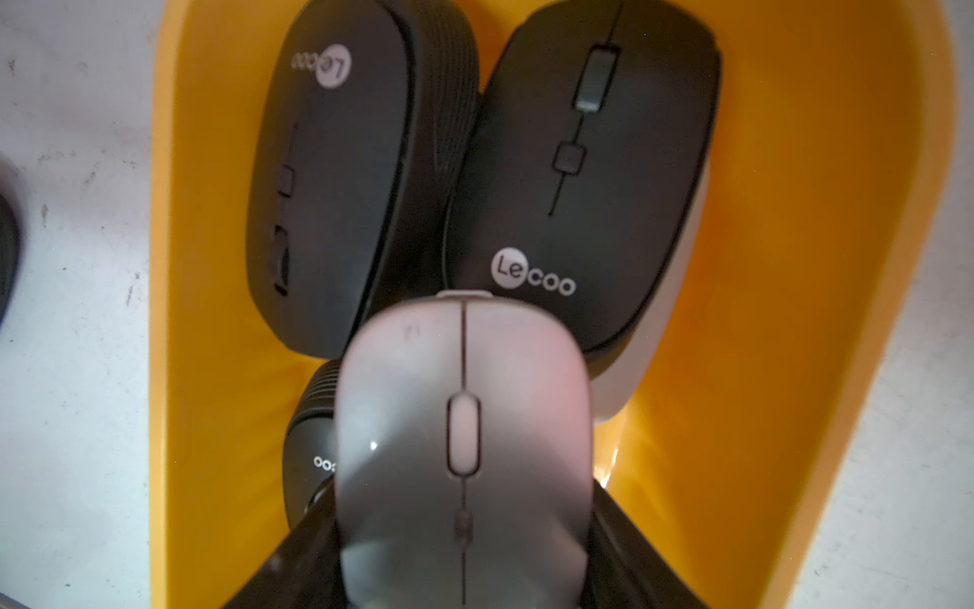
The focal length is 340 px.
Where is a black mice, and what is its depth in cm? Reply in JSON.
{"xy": [338, 183], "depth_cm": 8.2}
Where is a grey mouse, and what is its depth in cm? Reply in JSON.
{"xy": [464, 422], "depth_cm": 8.2}
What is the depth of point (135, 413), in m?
0.179
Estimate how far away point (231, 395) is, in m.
0.112
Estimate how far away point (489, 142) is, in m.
0.091
